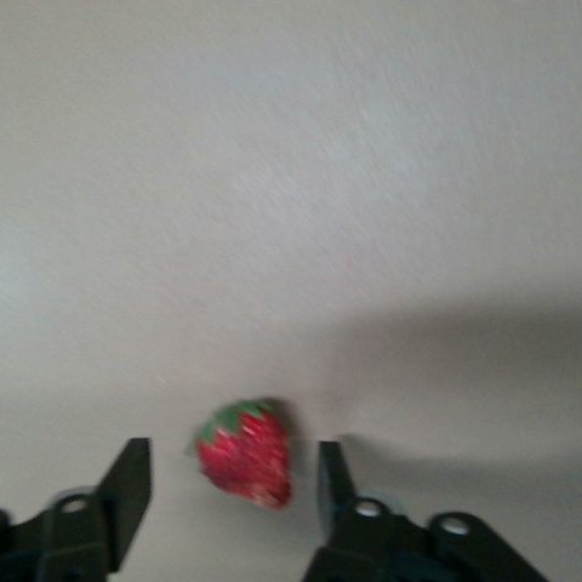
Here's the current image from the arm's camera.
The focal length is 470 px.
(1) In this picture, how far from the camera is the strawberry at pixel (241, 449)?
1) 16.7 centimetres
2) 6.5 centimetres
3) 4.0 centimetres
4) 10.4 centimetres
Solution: 1)
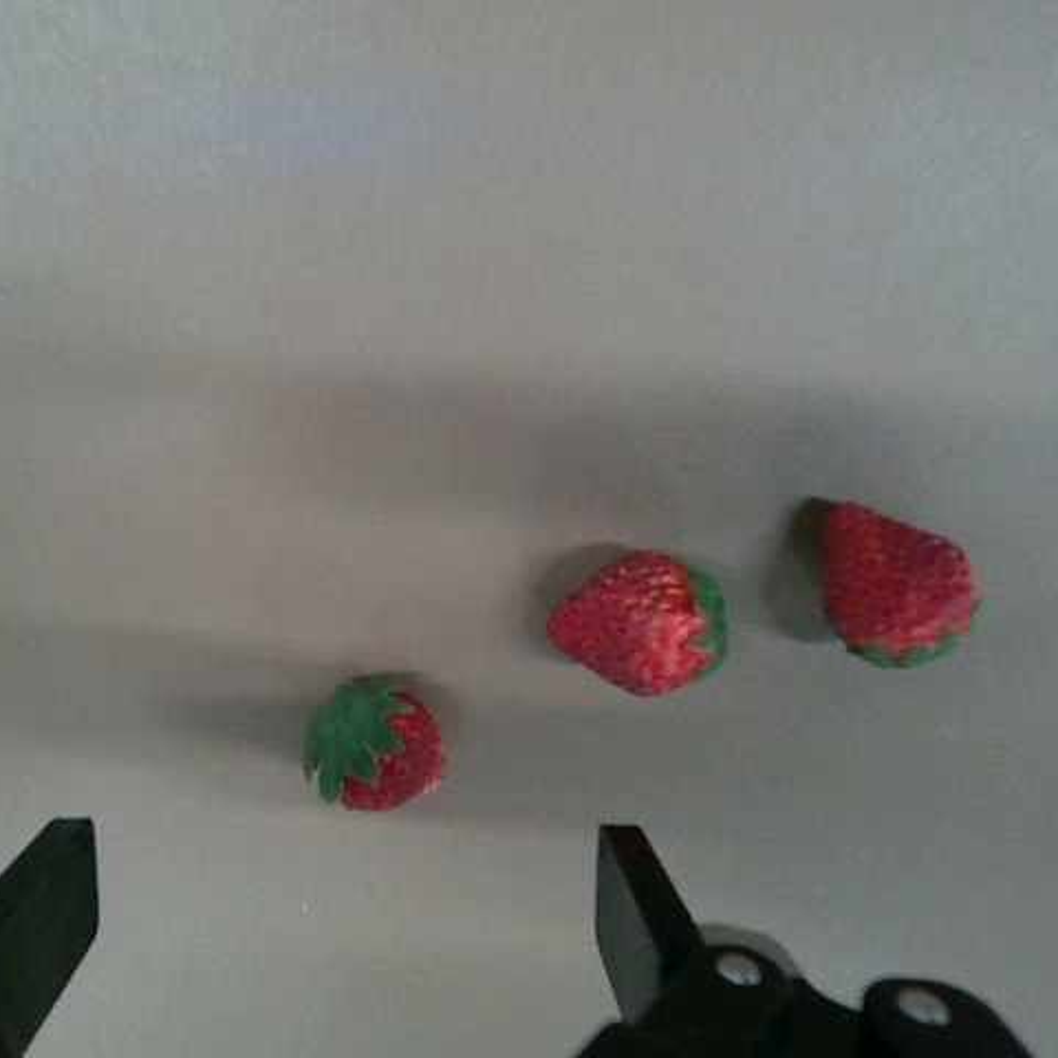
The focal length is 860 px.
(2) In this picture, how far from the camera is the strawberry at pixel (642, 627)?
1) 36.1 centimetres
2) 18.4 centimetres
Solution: 2)
